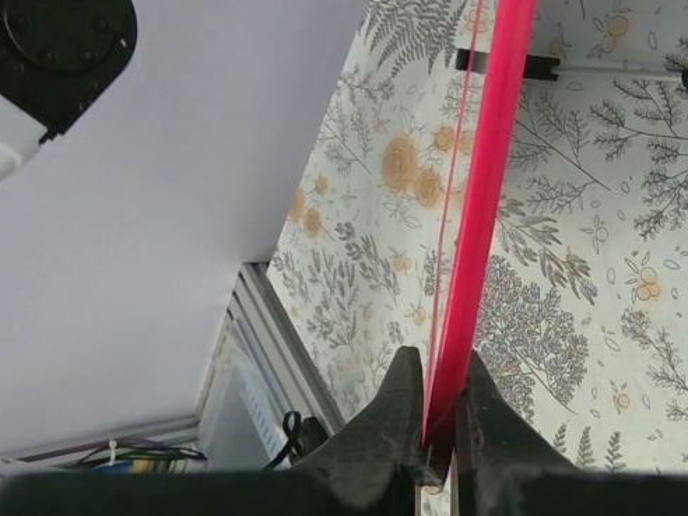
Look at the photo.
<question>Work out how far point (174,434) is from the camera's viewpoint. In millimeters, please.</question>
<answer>864</answer>
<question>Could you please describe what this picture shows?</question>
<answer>A dark gripper holds a long, bright pinkish-red object above a pale surface printed with plants and flowers, with a metal frame and some cables off to the left.</answer>
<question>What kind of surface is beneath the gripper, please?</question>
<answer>A pale, botanical-patterned surface</answer>
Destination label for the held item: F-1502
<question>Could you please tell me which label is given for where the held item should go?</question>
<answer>F-1502</answer>
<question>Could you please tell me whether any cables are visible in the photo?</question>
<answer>Yes, there are cables visible at the lower left.</answer>
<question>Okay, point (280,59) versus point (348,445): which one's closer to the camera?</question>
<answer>point (348,445)</answer>
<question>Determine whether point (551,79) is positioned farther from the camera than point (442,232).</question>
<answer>no</answer>
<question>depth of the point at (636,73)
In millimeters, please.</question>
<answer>305</answer>
